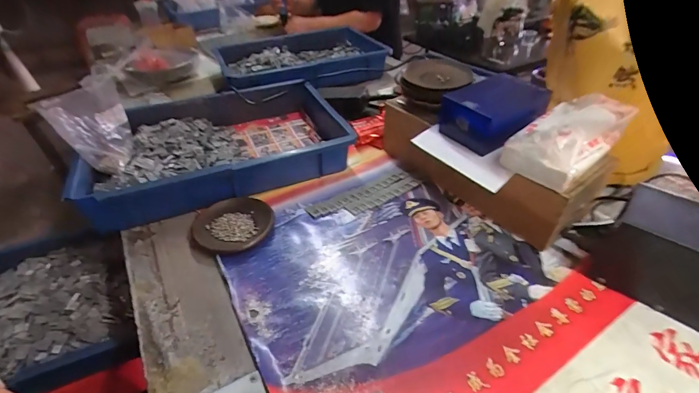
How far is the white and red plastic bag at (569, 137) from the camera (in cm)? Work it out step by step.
Edge pixels: (500, 163), (637, 109)
Physical span ≈ 18.8 cm
Apparent span = √((637 - 500)² + (163 - 109)²) = 147 px
Focal length ≈ 350 px
Distance from the camera = focal length · physical span / apparent span = 350 · 18.8 / 147 = 44.8 cm
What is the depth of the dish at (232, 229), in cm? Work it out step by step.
Edge pixels: (192, 238), (273, 210)
Physical span ≈ 12.7 cm
Apparent span = √((273 - 192)² + (238 - 210)²) = 86 px
Distance from the camera = focal length · physical span / apparent span = 350 · 12.7 / 86 = 51.7 cm
